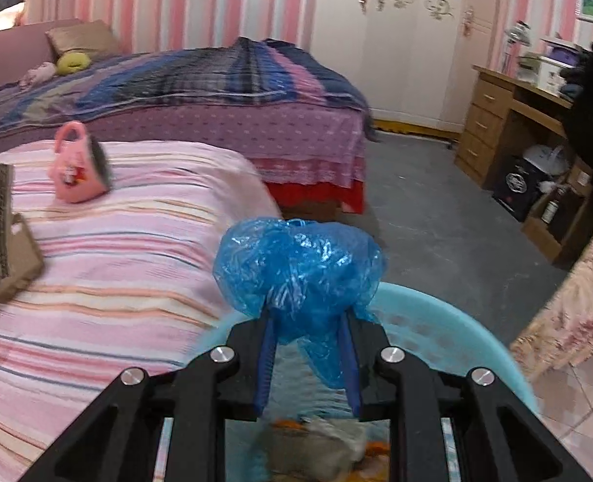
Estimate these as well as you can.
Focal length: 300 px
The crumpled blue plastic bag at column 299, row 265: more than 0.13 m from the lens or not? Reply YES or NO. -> NO
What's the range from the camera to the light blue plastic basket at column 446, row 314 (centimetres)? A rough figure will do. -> About 23 cm
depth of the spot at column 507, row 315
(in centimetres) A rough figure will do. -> About 85 cm
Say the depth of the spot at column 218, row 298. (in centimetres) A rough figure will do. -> About 26 cm
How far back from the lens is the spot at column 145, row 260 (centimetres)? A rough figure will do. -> About 24 cm
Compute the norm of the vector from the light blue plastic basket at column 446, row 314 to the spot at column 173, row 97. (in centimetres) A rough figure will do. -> About 88 cm
